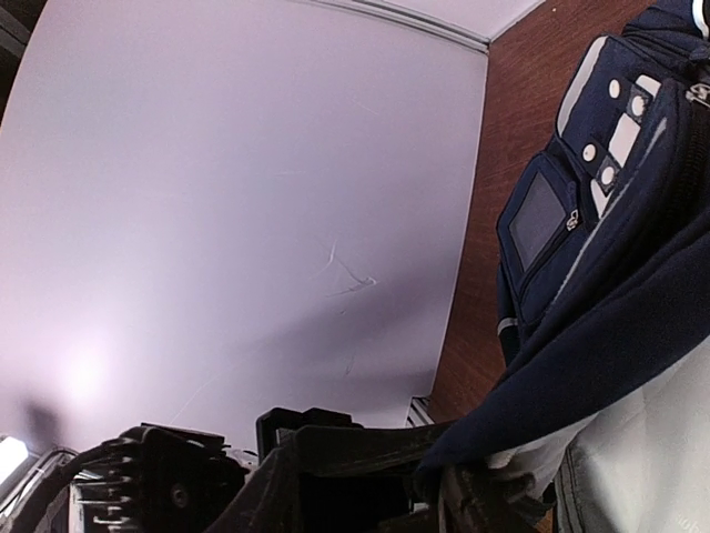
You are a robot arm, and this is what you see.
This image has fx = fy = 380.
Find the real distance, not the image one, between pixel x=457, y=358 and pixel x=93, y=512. 56.1 centimetres
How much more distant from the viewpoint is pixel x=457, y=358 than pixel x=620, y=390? 49.4 centimetres
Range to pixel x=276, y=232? 61.2 centimetres
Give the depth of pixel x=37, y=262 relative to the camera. 51.6 centimetres
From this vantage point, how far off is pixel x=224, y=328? 60.6 centimetres
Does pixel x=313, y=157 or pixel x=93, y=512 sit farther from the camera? pixel x=313, y=157
